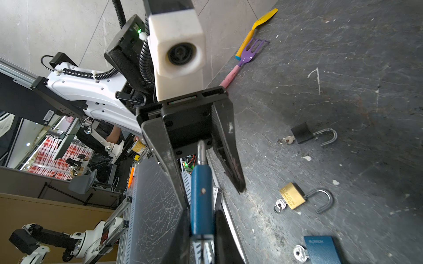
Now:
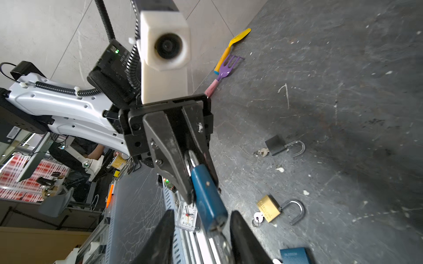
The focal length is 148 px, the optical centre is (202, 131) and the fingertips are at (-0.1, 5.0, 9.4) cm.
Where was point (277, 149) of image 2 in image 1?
[304, 138]
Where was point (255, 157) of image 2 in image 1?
[279, 145]
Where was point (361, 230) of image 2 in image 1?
[400, 223]
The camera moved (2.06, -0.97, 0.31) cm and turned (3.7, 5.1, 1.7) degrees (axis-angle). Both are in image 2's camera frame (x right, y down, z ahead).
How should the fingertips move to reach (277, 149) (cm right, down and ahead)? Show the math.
Same point in image 1: (304, 138)
Lens distortion: small
Corrected for the turn = (304, 138) rotated by (-3.7, -5.1, -1.7) degrees = (286, 144)
Parallax in x = 286 - 277 = 9 px, too small to triangulate
Depth by eye ≈ 29.1 cm
Right of the camera ≈ 14.8 cm
Down from the camera ≈ 3.3 cm
From the fingertips = (right, down, depth) - fingertips = (14.8, 3.3, 29.1) - (-0.1, 5.0, 9.4) = (14.9, -1.7, 19.7) cm
Between the fingers? no
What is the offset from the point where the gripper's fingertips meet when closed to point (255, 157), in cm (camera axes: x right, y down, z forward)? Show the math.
Same point in image 1: (279, 145)
Lens distortion: small
Corrected for the turn = (279, 145) rotated by (-3.7, -5.1, -1.7) degrees = (264, 152)
Parallax in x = 264 - 255 = 9 px, too small to triangulate
Depth by eye ≈ 32.5 cm
Right of the camera ≈ 11.8 cm
Down from the camera ≈ 5.3 cm
From the fingertips = (right, down, depth) - fingertips = (11.8, 5.3, 32.5) - (-0.1, 5.0, 9.4) = (11.9, 0.3, 23.1) cm
Between the fingers? no
